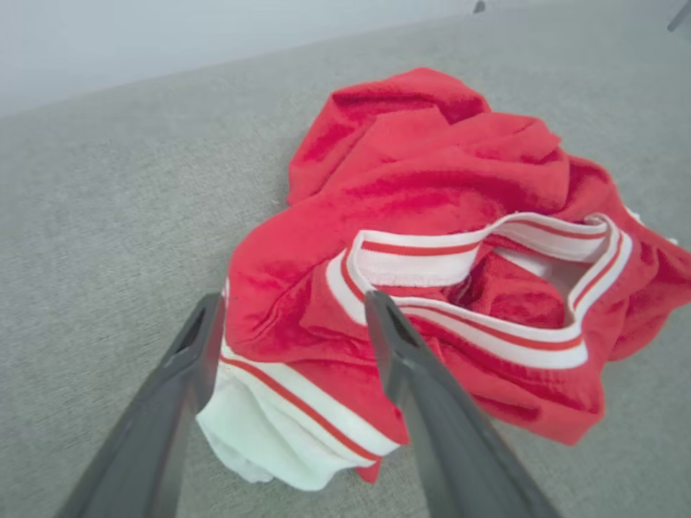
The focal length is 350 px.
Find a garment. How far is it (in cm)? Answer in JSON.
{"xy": [450, 180], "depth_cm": 16.3}
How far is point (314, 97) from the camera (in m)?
0.289
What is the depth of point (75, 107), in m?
0.286
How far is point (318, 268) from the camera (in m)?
0.146
